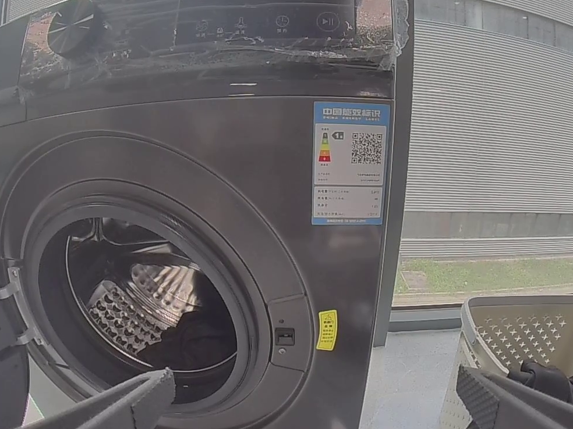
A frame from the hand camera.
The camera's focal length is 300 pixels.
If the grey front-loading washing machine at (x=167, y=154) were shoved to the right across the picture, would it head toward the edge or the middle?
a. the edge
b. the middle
b
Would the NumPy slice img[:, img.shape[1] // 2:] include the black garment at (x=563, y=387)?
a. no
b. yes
b
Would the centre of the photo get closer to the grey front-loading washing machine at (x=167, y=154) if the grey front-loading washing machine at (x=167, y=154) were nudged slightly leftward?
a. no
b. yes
a
